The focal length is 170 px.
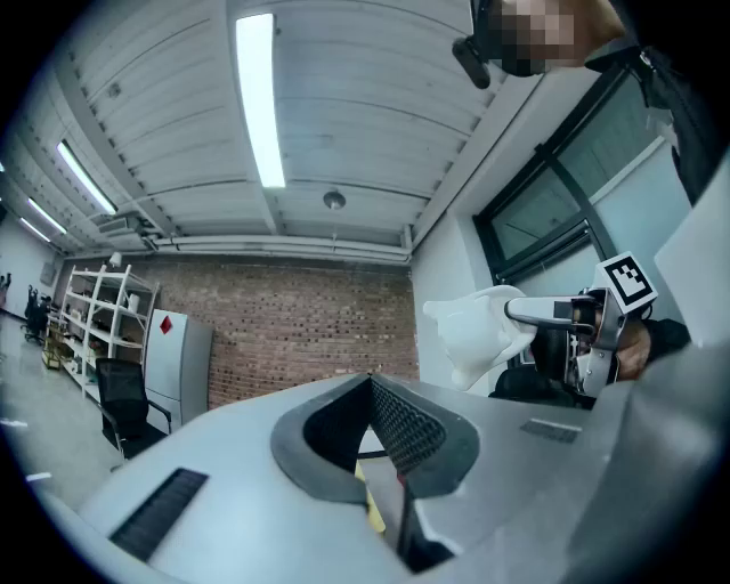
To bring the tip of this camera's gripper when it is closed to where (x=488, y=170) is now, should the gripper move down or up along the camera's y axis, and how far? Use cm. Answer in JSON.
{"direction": "up", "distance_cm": 103.7}

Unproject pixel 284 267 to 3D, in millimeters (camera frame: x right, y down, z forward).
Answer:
(-1077, -300, 2130)

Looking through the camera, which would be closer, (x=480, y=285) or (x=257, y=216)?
(x=480, y=285)

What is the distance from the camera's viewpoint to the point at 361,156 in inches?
50.72

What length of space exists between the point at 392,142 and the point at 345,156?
1.407ft

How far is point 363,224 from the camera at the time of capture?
7.031 ft

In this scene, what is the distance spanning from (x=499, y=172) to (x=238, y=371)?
3.251 meters

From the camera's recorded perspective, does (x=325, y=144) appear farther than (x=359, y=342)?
No

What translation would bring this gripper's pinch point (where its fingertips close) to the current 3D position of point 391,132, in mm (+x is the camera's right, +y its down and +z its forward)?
(194, -1309, 969)

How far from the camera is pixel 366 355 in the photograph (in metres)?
1.963

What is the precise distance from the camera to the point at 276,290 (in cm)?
200.4

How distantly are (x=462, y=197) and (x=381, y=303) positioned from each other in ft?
4.997

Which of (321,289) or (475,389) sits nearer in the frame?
(475,389)

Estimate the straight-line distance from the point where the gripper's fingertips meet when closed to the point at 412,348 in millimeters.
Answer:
2183

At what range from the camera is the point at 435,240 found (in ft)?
6.241

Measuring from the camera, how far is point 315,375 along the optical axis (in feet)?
5.804

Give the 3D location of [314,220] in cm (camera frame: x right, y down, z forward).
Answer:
(-66.0, -88.2, 204.2)

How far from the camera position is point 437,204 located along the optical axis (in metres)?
1.637

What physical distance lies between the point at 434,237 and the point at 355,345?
1581mm

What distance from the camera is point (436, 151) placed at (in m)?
1.205

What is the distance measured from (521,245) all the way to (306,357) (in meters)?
2.508

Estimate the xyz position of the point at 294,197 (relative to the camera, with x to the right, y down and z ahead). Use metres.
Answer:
(-0.781, -1.011, 1.669)

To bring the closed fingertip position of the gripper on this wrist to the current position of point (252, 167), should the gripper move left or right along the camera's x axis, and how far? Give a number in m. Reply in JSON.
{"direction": "left", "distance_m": 0.949}

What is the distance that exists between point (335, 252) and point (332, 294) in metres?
0.527

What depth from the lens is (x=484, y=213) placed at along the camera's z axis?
153.0cm
